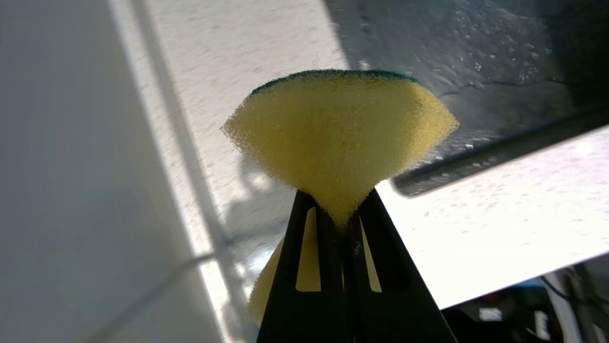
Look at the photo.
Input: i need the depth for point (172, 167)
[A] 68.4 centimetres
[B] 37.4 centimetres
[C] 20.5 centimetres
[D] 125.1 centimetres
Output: [B]
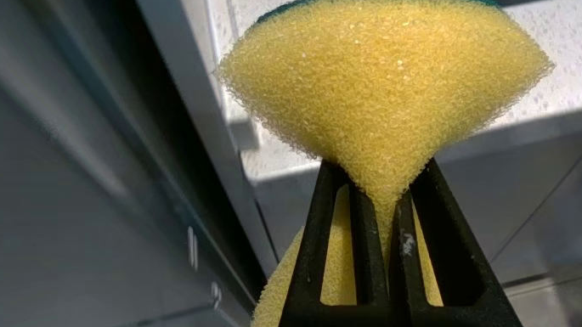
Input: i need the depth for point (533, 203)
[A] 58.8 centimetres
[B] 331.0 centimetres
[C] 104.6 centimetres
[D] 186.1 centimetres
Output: [A]
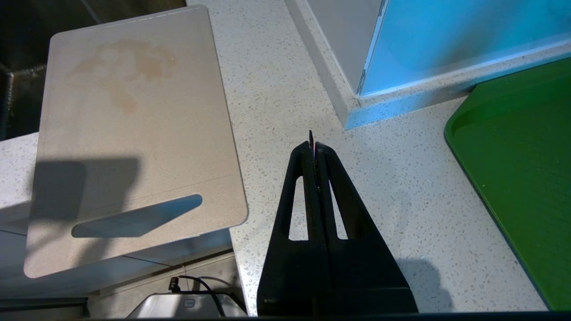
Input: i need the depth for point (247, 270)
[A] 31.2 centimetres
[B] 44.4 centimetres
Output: [A]
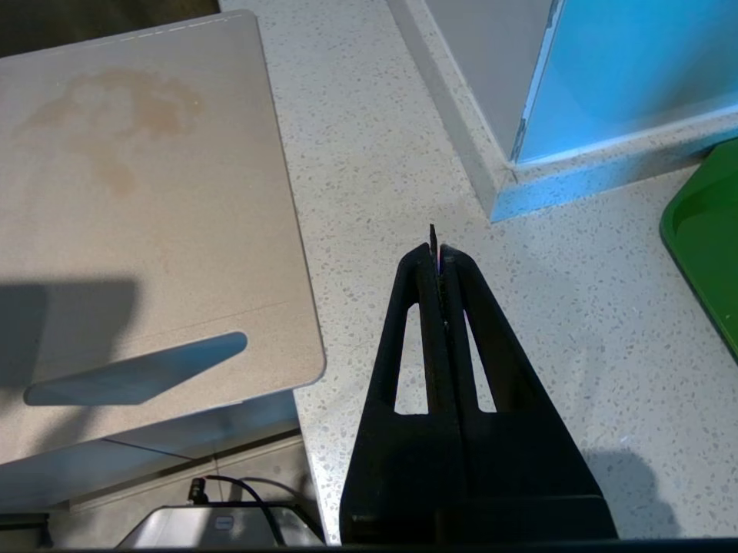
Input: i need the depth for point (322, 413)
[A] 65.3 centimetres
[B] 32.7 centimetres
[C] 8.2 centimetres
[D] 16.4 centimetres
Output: [B]
